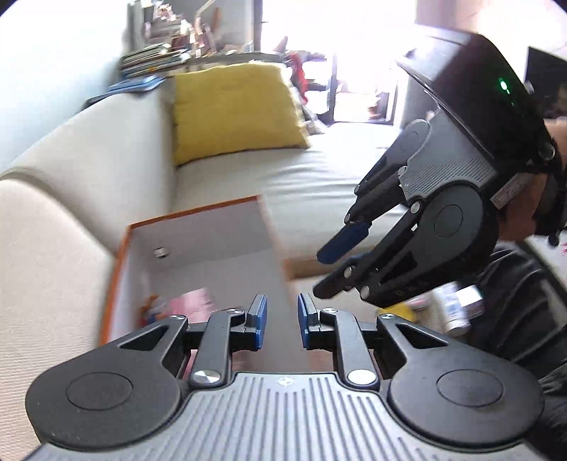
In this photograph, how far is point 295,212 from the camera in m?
0.550

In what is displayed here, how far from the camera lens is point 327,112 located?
2178 millimetres

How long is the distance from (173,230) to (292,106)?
0.646m

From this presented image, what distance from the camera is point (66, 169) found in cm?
29.9

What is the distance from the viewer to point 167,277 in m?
0.420

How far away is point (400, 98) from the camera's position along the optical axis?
210.7 centimetres

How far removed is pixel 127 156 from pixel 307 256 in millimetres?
427

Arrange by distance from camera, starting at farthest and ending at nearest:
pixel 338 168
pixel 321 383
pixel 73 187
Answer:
pixel 338 168
pixel 73 187
pixel 321 383

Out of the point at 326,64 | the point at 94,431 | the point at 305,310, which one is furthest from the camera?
the point at 326,64

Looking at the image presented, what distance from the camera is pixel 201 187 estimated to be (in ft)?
2.112

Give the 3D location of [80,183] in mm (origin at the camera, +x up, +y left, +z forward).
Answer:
(95, 313, 320)

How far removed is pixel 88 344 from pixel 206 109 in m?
0.782

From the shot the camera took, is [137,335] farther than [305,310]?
No

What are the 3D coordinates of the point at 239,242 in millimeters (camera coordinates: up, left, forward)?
(3, 66, 428)

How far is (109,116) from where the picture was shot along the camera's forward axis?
460 mm

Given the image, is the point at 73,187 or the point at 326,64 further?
the point at 326,64

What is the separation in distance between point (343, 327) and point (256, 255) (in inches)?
14.46

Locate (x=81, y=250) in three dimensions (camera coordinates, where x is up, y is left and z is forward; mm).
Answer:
(-8, 269, 286)

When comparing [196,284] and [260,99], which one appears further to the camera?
[260,99]

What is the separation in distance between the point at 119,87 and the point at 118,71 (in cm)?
28.1

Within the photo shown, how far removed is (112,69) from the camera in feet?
2.441

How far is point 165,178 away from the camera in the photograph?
2.113 feet

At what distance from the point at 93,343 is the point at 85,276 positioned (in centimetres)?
9.0
